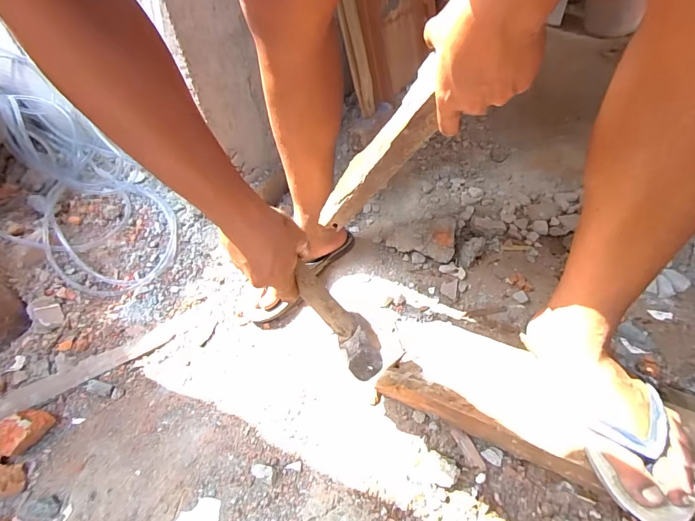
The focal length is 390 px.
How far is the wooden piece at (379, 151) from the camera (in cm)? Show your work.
Edge pixels: (436, 60), (318, 222)
True size: about 25.7 cm
Size in pixels = sqrt((436 - 318)^2 + (222 - 60)^2) = 200 px
Depth = focal length * true size / size in pixels = 390 * 25.7 / 200 = 50.1 cm
